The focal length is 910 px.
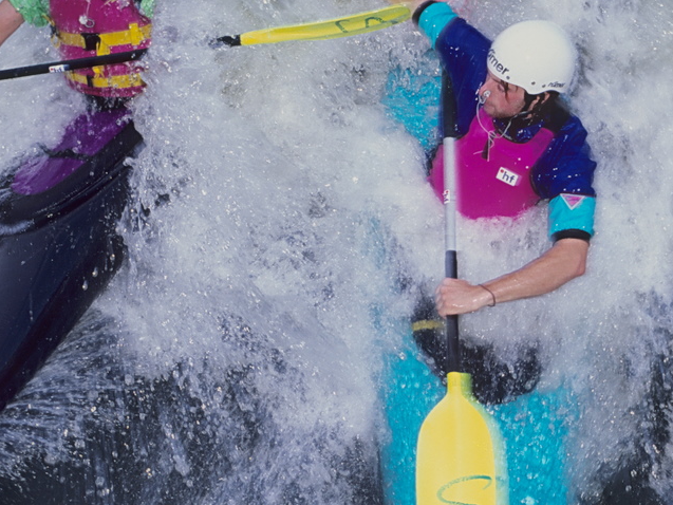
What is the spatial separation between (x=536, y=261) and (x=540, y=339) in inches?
18.2

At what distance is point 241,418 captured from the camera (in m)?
3.29

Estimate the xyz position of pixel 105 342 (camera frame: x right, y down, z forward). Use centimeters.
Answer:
(-86, 33, 335)

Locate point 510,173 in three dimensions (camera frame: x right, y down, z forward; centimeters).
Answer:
(56, -25, 292)

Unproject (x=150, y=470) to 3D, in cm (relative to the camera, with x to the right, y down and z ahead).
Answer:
(-67, 78, 325)

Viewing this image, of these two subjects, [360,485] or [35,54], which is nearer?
[360,485]

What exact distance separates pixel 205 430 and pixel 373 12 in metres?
1.65

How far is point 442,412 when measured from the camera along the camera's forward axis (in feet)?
9.21

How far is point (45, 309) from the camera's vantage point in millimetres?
3051

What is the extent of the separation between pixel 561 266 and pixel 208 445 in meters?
1.41

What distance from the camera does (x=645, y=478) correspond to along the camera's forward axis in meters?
3.24

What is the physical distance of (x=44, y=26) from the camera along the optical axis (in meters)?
3.55

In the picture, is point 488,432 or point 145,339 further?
point 145,339

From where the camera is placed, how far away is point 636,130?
11.7 feet

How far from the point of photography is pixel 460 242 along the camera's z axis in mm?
3146

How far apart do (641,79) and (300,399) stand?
6.15ft

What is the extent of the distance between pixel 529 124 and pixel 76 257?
157 centimetres

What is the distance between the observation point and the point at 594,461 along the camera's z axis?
3138mm

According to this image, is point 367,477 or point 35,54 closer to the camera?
point 367,477

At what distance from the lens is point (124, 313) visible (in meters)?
3.35

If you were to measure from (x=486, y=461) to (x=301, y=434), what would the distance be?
746mm
